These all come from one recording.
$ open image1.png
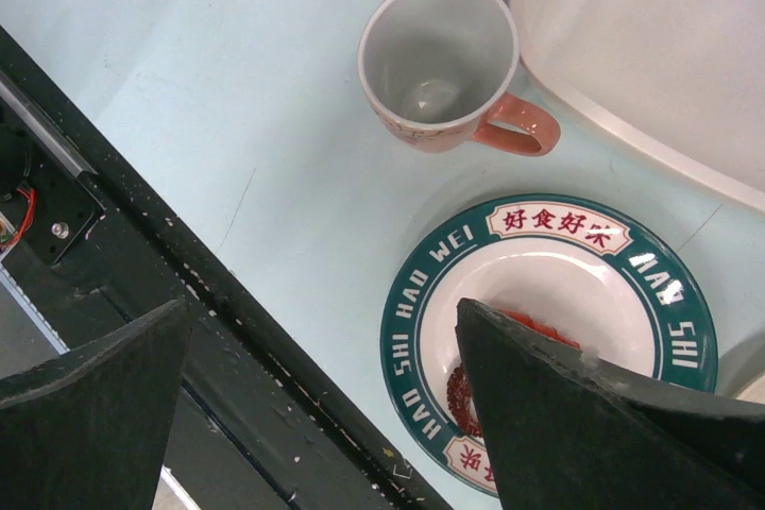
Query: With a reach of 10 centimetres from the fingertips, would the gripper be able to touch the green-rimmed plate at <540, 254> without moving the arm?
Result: No
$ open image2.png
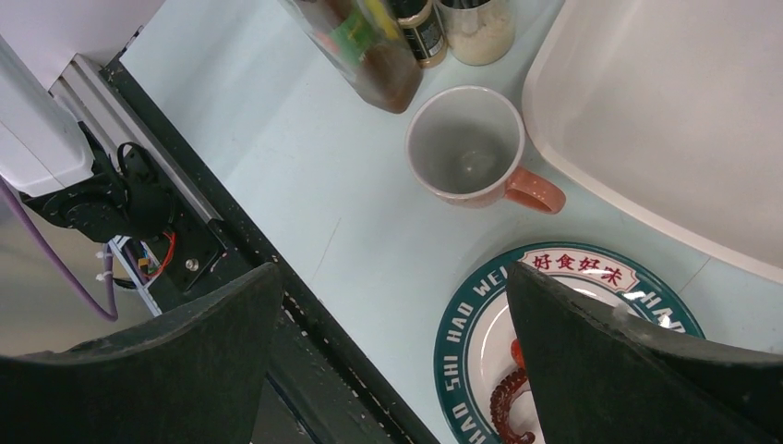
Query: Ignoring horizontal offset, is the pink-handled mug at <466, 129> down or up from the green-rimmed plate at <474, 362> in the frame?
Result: up
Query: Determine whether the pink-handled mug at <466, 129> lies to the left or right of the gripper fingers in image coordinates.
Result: right
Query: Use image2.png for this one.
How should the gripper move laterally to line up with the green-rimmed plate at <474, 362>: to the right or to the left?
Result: right
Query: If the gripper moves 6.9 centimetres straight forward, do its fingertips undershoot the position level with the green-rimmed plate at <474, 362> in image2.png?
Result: No
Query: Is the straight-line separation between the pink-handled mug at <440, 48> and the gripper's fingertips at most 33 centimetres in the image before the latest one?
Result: Yes
